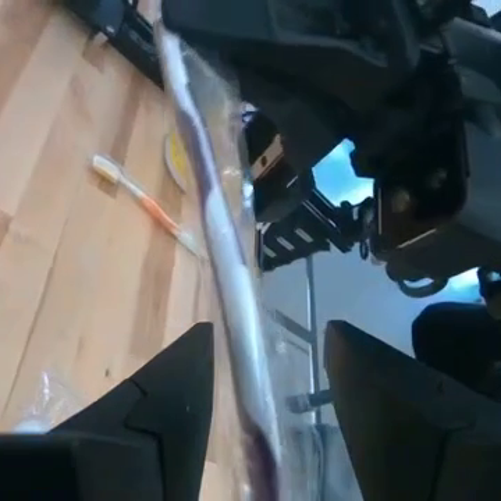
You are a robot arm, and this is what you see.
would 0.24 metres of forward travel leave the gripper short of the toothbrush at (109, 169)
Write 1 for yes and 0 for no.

1

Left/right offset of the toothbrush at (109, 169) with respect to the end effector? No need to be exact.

left by 0.14 metres

